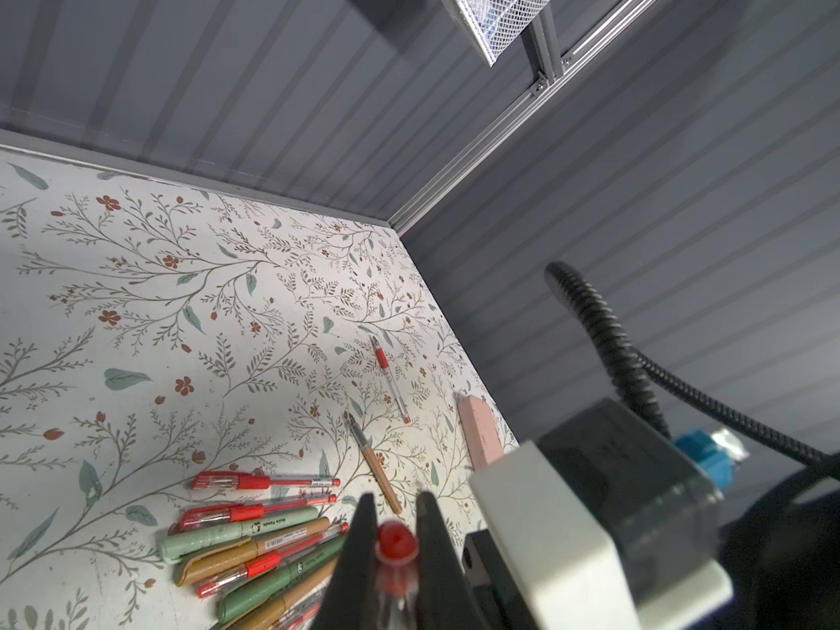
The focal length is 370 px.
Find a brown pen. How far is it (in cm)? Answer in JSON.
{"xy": [215, 560], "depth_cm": 26.6}
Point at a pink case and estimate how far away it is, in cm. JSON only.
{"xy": [475, 411], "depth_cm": 64.9}
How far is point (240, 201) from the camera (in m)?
0.517
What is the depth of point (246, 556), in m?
0.283
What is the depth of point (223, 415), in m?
0.340
